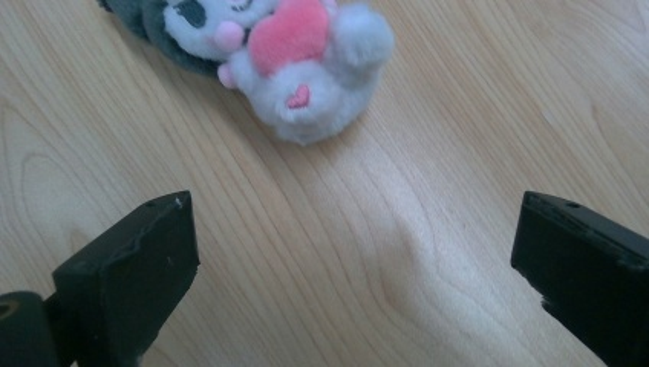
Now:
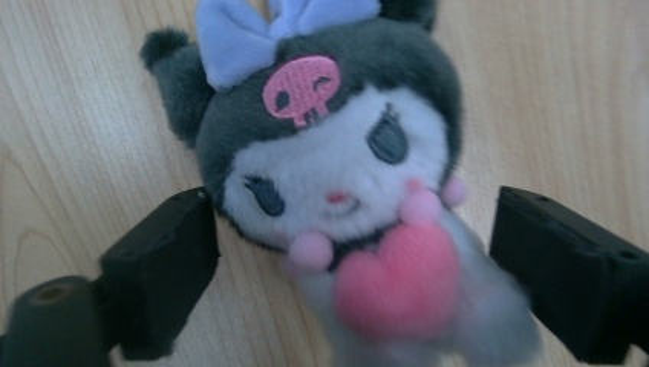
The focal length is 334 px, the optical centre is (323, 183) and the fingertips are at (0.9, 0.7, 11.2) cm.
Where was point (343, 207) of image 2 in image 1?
[243, 2]
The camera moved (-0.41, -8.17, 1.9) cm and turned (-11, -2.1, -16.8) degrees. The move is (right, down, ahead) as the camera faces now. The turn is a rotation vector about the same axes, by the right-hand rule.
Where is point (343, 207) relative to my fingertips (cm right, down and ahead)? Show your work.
Match in image 1: (243, 2)
Lens distortion: small
Without the rotation = (243, 2) rotated by (11, 2.1, 16.8) degrees = (319, -107)
Disparity in y = -107 - 207 = -314 px
Pixels from centre = -107 - 183 = -290 px
Depth = (focal length · move down - pixels from centre · move ahead) / disparity = (334 · (-8.17) - (-290) · 1.9) / (-314) = (-2728.78 - (-551)) / (-314) = -2177.78 / (-314) = 6.9 cm
Right of the camera = (x - centre x) · depth / focal length = (343 - 323) · 6.9 / 334 = 0.4 cm
Down from the camera = (y - centre y) · depth / focal length = (207 - 183) · 6.9 / 334 = 0.5 cm
From the fingertips = (right, down, depth) - fingertips = (0.4, 0.5, 6.9) - (0.9, 0.7, 11.2) = (-0.5, -0.2, -4.3) cm
Between the fingers? maybe
